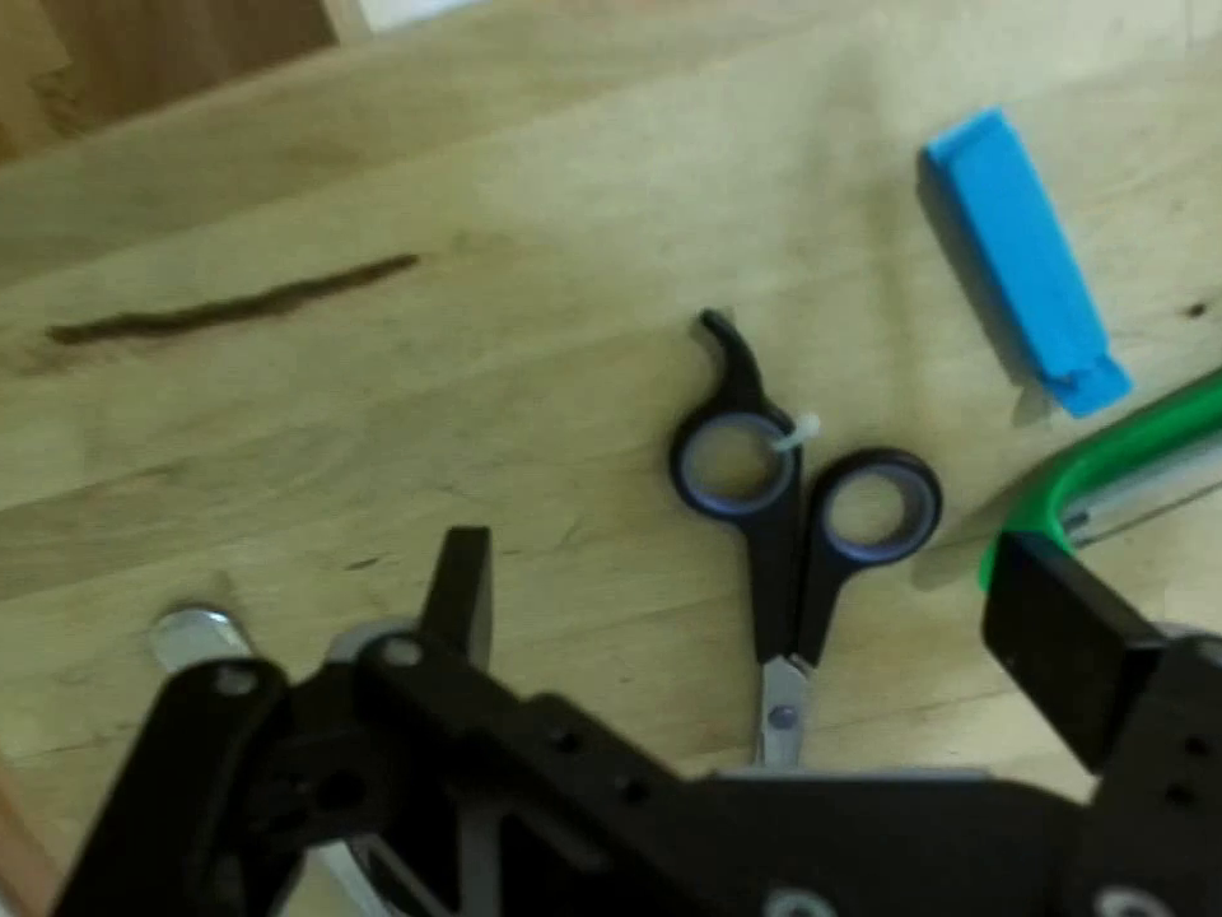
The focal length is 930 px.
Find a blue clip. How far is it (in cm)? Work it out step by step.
Pixel: (1025, 263)
Opposite edges: (960, 124), (1105, 405)
Apparent size = √((1105 - 960)² + (405 - 124)²) = 316 px
Real size ≈ 6.5 cm
Distance = focal length · real size / apparent size = 930 · 6.5 / 316 = 19.1 cm
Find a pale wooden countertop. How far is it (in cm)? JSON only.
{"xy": [502, 420], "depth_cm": 20.7}
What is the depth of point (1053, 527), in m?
0.20
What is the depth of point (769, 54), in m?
0.17
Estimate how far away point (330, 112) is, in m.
0.18
